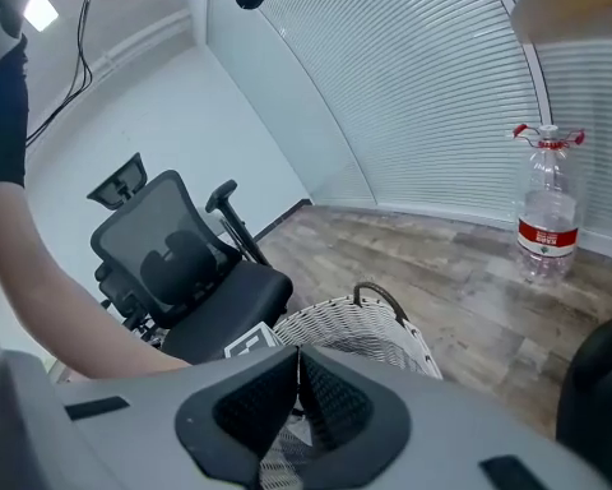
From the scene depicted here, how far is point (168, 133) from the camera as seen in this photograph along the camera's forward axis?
177.1 cm

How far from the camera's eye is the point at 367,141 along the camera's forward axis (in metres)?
1.117

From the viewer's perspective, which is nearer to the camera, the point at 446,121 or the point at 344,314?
the point at 344,314

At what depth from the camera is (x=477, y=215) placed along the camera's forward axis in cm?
80.2

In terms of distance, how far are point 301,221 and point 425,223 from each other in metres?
1.397

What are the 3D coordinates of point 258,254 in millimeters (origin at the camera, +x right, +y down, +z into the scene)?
(-178, 35, 706)

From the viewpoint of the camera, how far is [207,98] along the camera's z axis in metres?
1.810

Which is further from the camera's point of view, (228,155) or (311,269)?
(228,155)

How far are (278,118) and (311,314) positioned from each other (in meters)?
1.926

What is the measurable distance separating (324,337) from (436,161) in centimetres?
98.0

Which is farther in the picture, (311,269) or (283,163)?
(283,163)

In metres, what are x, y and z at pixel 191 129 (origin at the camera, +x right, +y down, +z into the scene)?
(-1.308, -1.343, 1.854)

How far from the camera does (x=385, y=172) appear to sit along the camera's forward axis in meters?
1.185

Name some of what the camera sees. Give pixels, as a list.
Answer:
- white slatted blinds (432, 82)

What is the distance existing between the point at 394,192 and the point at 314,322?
3.705 ft

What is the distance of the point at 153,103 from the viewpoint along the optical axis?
1.602 metres

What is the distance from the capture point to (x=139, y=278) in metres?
0.671

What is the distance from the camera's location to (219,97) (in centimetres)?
185.3
